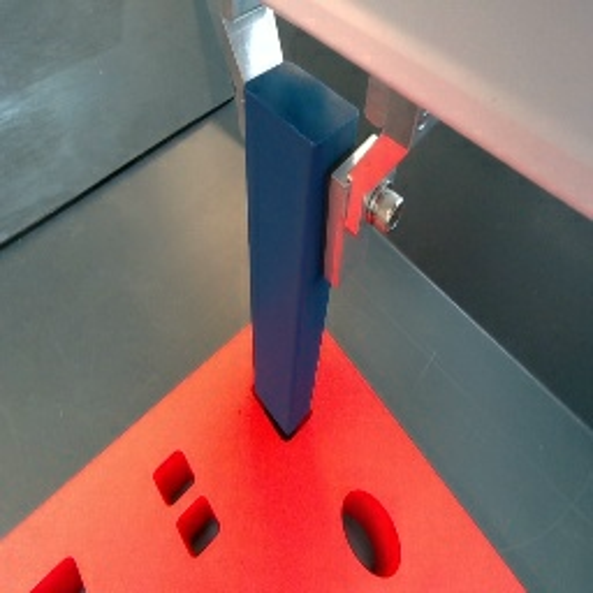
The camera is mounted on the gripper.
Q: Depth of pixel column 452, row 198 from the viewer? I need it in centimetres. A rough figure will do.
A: 31
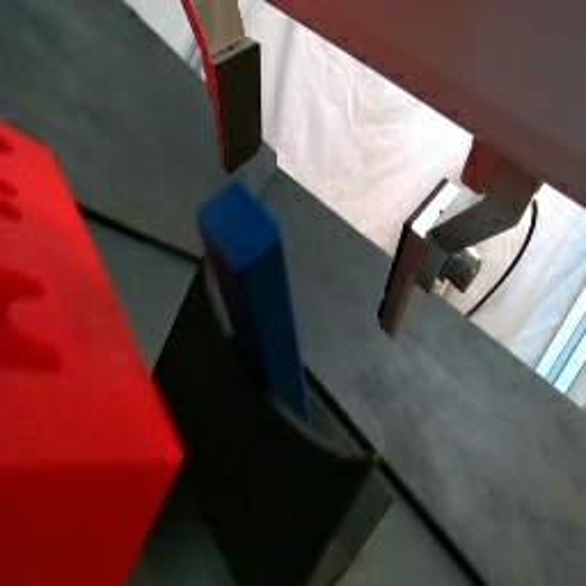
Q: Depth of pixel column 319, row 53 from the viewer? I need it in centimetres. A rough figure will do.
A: 77
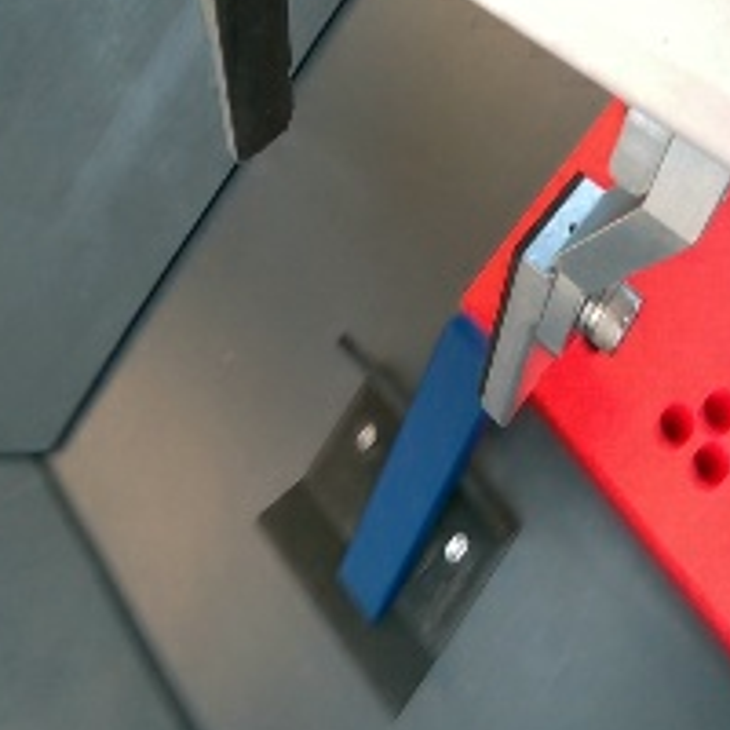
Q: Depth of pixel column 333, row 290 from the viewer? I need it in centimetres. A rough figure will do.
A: 40
